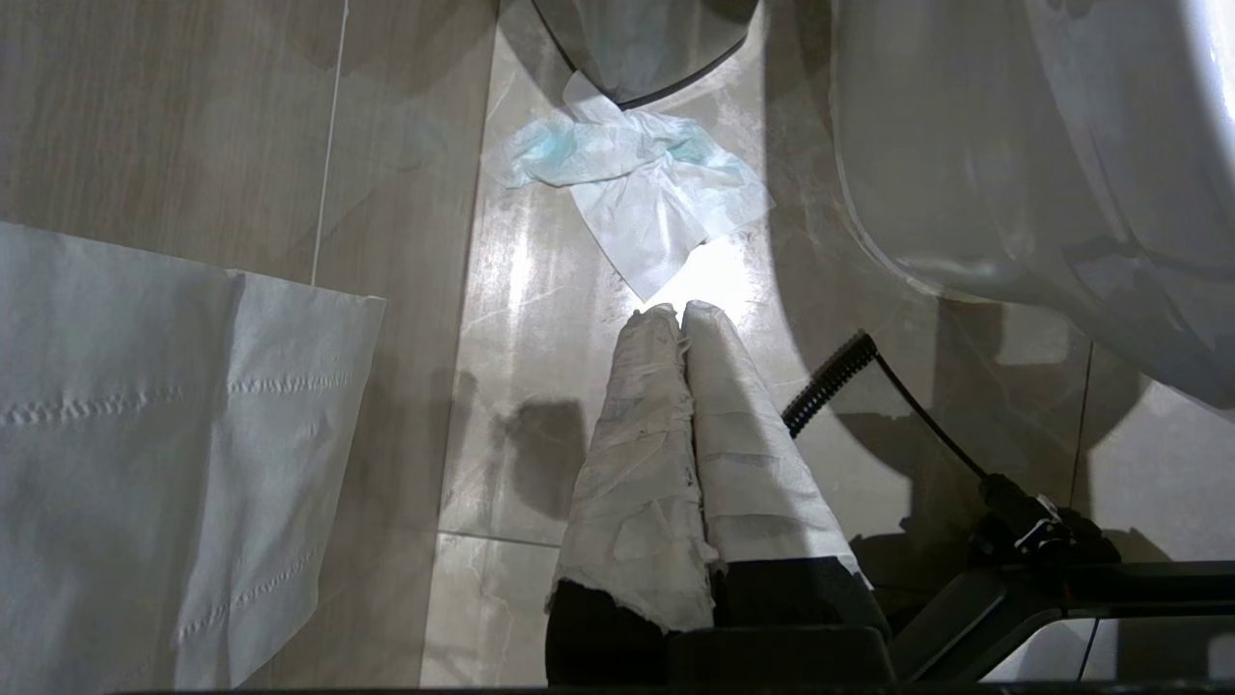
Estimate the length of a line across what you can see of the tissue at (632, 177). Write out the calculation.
Real size ~ 14.1 cm
Opposite edges: (590, 230), (682, 117)
Apparent size = sqrt((682 - 590)**2 + (230 - 117)**2) = 146 px
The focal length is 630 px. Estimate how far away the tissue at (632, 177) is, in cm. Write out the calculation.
Distance = focal length * real size / apparent size = 630 * 14.1 / 146 = 60.8 cm
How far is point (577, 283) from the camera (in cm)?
61.1
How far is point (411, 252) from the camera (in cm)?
46.8
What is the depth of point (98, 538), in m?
0.100
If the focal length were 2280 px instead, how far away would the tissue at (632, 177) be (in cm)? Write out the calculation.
Distance = focal length * real size / apparent size = 2280 * 14.1 / 146 = 220.2 cm
